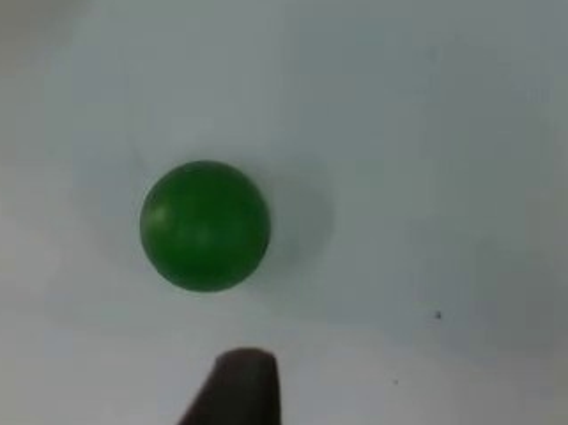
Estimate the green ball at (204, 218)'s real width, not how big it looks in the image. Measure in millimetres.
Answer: Approximately 42 mm
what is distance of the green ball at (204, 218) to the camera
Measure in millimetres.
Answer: Approximately 347 mm
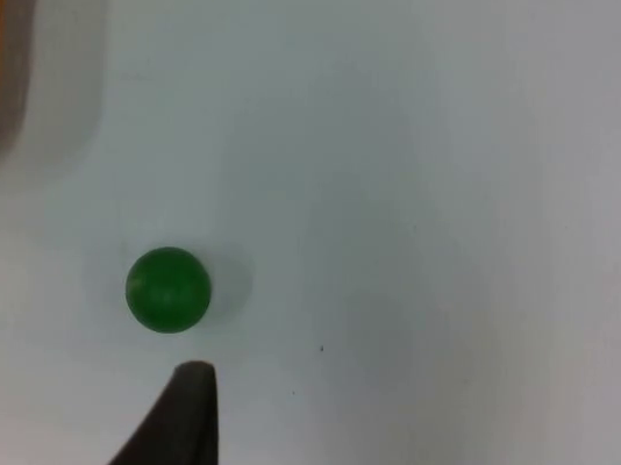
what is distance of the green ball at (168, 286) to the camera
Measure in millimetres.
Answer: Approximately 348 mm
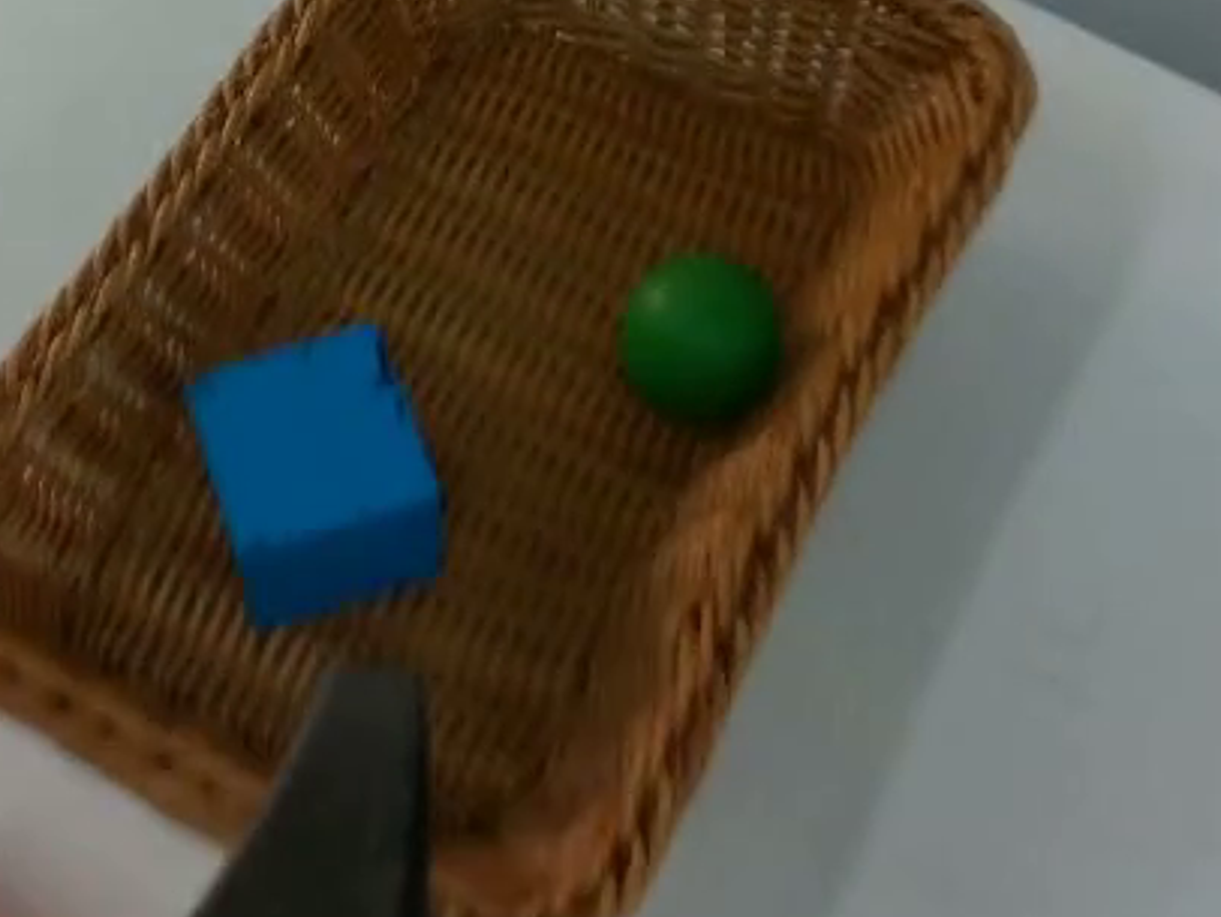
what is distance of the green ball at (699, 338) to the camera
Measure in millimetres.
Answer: Approximately 467 mm
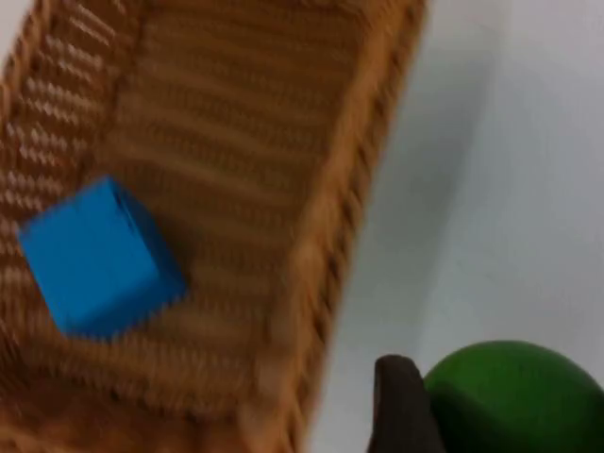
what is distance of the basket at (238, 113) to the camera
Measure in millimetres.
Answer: Approximately 325 mm
